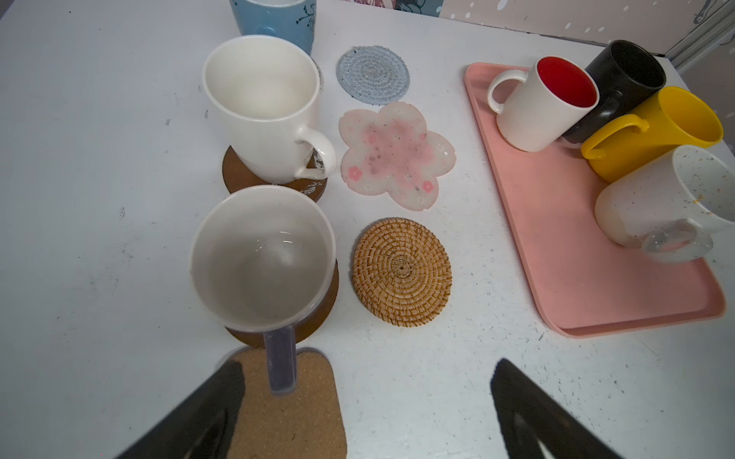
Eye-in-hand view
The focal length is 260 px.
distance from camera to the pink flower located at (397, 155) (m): 0.32
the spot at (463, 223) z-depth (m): 0.31
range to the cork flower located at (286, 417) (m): 0.20
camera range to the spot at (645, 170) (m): 0.29
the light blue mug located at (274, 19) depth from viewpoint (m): 0.23
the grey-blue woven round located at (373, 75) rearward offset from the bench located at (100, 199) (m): 0.12
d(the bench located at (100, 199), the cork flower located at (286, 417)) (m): 0.26
